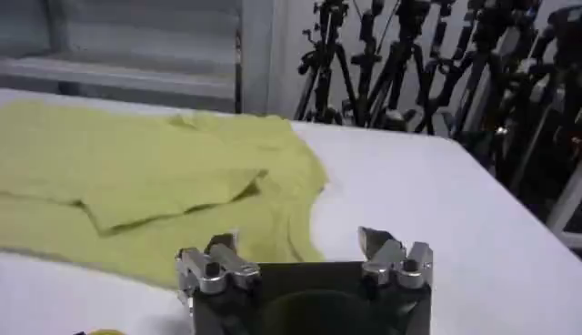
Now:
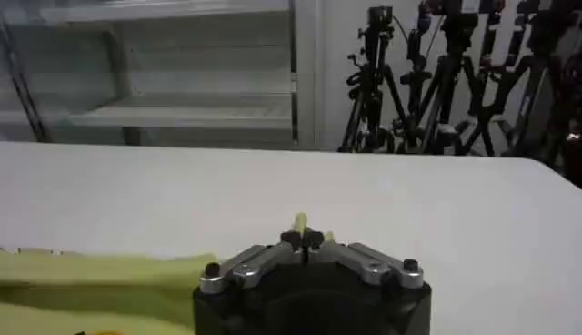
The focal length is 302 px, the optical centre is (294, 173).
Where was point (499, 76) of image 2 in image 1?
[447, 70]
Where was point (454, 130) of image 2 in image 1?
[401, 117]
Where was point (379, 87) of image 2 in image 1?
[331, 66]
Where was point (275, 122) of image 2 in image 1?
[218, 90]
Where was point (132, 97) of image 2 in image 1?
[69, 52]
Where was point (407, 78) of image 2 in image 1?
[358, 59]
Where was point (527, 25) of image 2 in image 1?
[475, 22]
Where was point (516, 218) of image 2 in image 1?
[415, 186]
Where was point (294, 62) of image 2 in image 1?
[240, 28]
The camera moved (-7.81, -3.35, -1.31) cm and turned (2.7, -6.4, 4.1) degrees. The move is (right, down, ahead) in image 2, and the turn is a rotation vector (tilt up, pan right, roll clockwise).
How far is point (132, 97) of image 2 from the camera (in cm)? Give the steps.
In image 1: (69, 52)
Lens distortion: small
Corrected for the turn = (69, 52) rotated by (-2.7, 6.4, -4.1) degrees = (114, 90)
Parallax in x = 114 - 132 = -18 px
Pixels from centre = 114 - 294 = -180 px
Depth = (focal length * move right - pixels from centre * move ahead) / parallax = (302 * (-7.81) - (-180) * (-1.31)) / (-18) = (-2358.62 - 235.8) / (-18) = -2594.42 / (-18) = 144.1 cm
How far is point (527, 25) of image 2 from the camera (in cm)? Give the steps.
In image 1: (475, 22)
Lens distortion: small
Corrected for the turn = (475, 22) rotated by (-2.7, 6.4, -4.1) degrees = (507, 15)
Parallax in x = 507 - 527 = -20 px
Pixels from centre = 507 - 294 = 213 px
Depth = (focal length * move right - pixels from centre * move ahead) / parallax = (302 * (-7.81) - 213 * (-1.31)) / (-20) = (-2358.62 - (-279.03)) / (-20) = -2079.59 / (-20) = 104.0 cm
